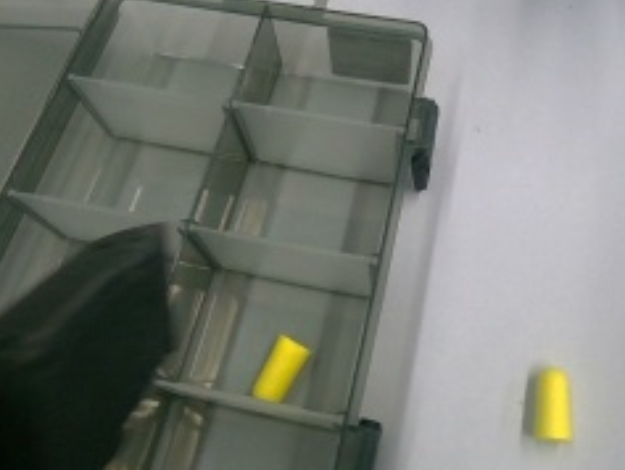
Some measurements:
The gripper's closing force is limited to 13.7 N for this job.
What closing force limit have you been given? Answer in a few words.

13.7 N

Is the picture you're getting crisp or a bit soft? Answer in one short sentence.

The picture is a bit soft and grainy.

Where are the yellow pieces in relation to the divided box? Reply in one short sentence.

One is inside a compartment of the box, and the other is on the pale surface to the right of it.

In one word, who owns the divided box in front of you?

Unknown

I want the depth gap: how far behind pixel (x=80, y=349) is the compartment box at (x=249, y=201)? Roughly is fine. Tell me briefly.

17 centimetres behind.

